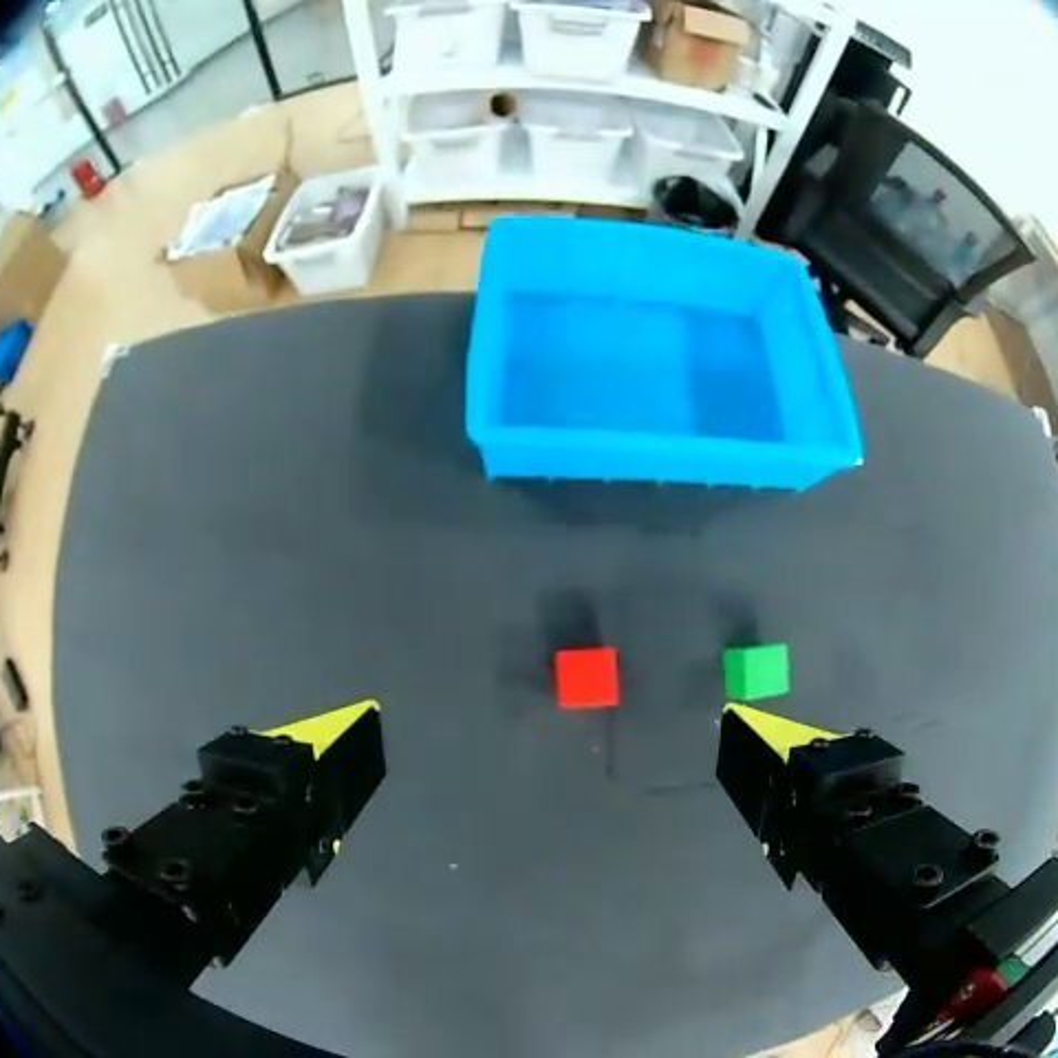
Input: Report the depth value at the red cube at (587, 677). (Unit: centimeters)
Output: ~23.4 cm
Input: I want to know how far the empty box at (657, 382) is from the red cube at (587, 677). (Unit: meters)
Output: ~0.203 m
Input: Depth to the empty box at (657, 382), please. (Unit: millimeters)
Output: ~306 mm
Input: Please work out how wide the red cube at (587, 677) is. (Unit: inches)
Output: ~1.3 in
